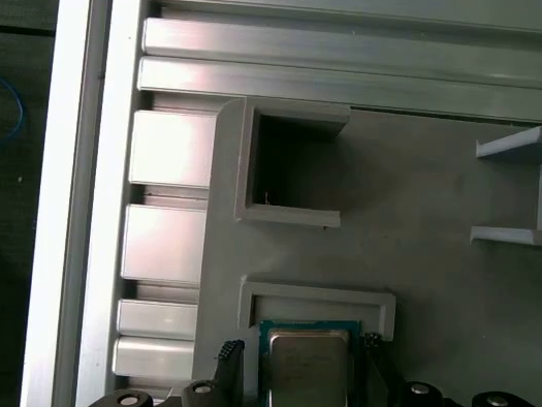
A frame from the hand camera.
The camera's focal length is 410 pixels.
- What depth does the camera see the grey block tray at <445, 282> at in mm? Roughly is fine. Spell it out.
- one hundred sixty-five millimetres
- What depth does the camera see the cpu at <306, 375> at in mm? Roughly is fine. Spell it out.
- one hundred fifty-one millimetres
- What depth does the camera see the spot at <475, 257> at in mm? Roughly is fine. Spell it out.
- one hundred sixty-five millimetres
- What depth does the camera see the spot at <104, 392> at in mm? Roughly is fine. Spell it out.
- one hundred seventy-three millimetres
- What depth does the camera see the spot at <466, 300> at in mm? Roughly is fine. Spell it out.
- one hundred sixty-five millimetres
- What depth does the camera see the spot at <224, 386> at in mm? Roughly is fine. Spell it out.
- one hundred eight millimetres
